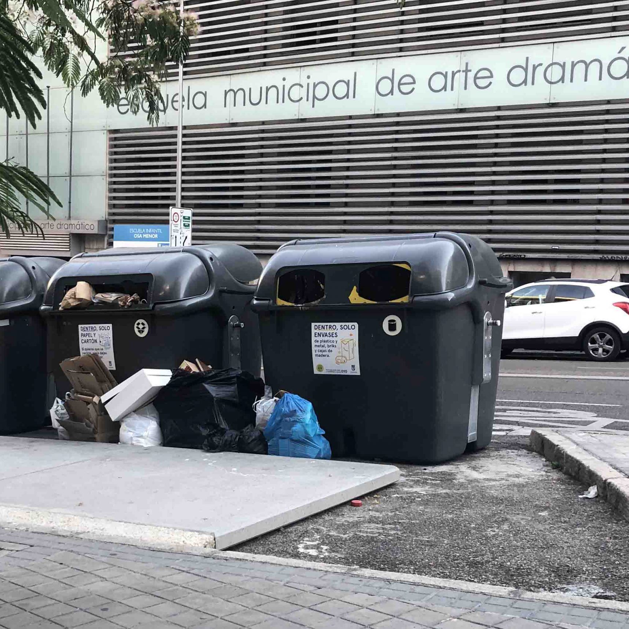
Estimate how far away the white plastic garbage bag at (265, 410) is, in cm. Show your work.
Edges: (272, 391), (255, 425)
Physical size ≈ 29.8 cm
Apparent size = √((272 - 255)² + (425 - 391)²) = 38 px
Focal length ≈ 940 px
Depth = focal length × physical size / apparent size = 940 × 29.8 / 38 = 737.2 cm
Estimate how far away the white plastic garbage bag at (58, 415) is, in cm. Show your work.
Edges: (55, 398), (65, 439)
Physical size ≈ 37.7 cm
Apparent size = √((65 - 55)² + (439 - 398)²) = 42 px
Depth = focal length × physical size / apparent size = 940 × 37.7 / 42 = 843.8 cm
